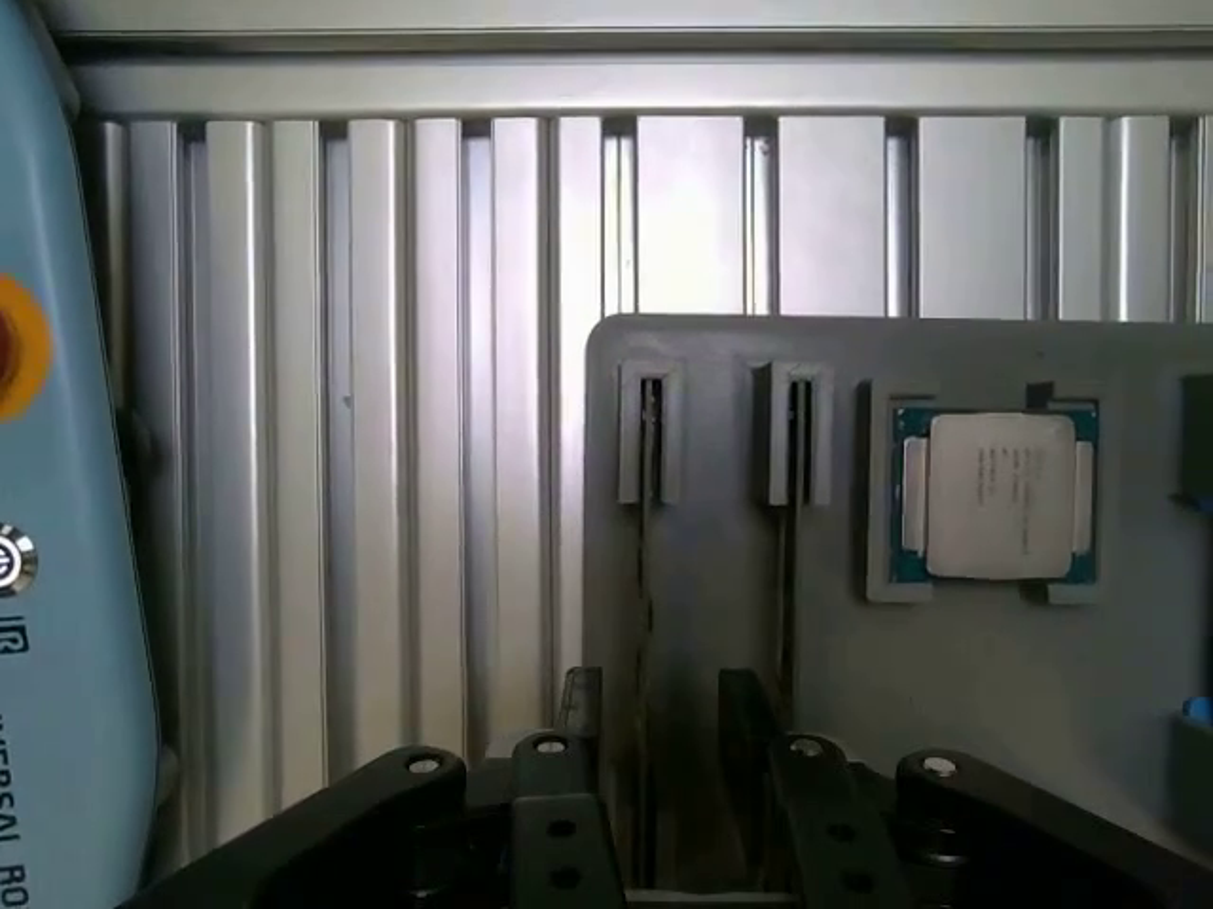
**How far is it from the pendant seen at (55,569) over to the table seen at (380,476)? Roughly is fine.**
8 centimetres

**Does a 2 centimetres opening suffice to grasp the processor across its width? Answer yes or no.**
No

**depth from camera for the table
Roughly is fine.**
21 centimetres

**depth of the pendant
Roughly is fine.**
17 centimetres

